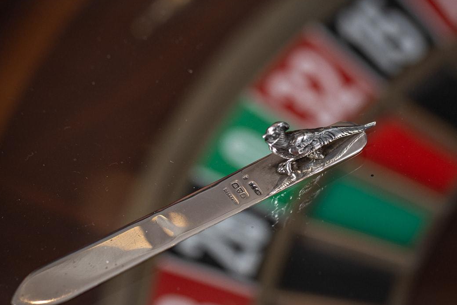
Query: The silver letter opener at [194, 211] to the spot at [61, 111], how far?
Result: 0.084 m
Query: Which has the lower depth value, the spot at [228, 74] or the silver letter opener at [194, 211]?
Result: the silver letter opener at [194, 211]
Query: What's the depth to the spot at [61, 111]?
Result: 0.373 m
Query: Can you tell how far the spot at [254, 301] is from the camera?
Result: 0.393 m
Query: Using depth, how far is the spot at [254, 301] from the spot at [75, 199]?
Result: 0.091 m
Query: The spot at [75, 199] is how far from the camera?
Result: 0.343 m
